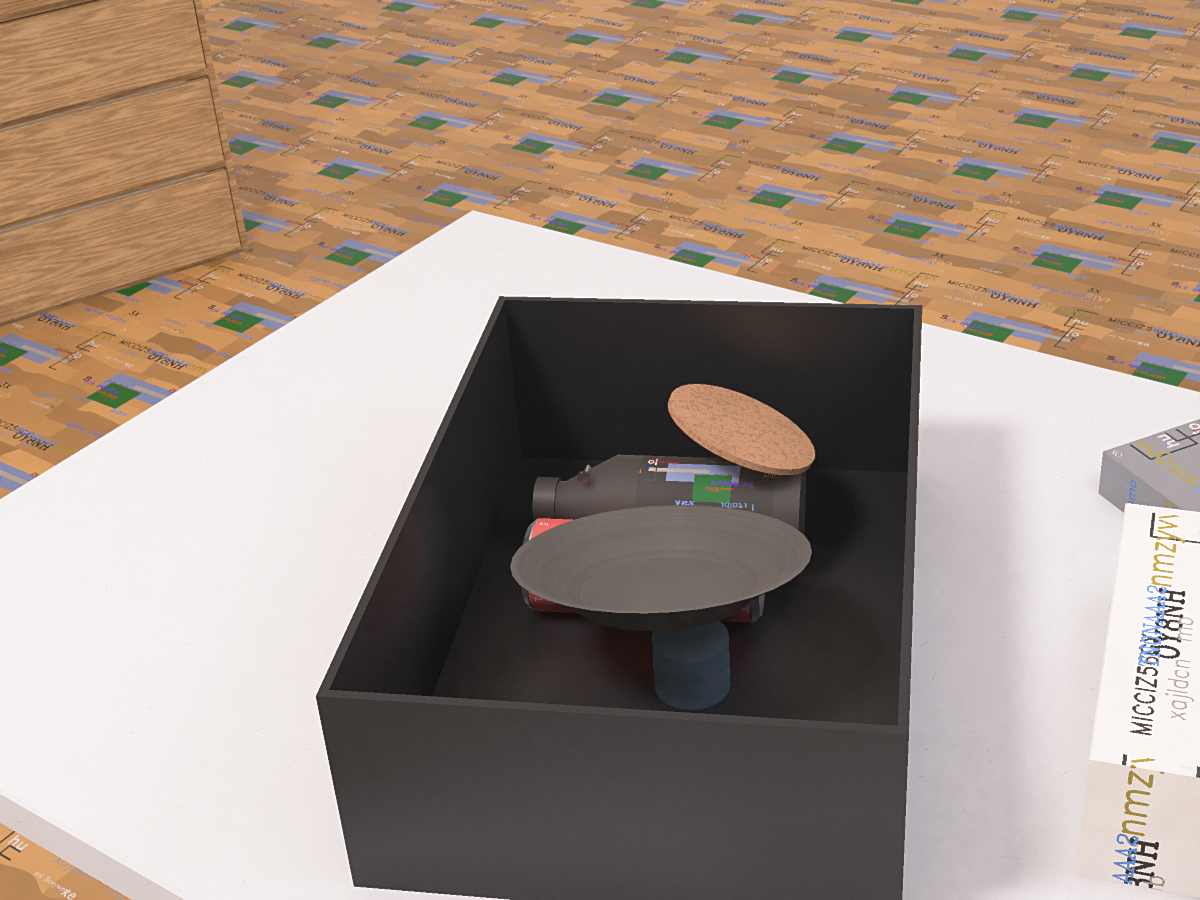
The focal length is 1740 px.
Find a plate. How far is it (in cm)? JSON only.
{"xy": [661, 564], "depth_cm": 94.9}
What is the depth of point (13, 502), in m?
1.147
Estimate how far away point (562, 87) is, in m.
3.442
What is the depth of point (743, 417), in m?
1.026
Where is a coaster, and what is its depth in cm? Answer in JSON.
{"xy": [741, 429], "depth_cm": 101.0}
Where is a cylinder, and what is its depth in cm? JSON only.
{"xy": [692, 666], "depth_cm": 91.1}
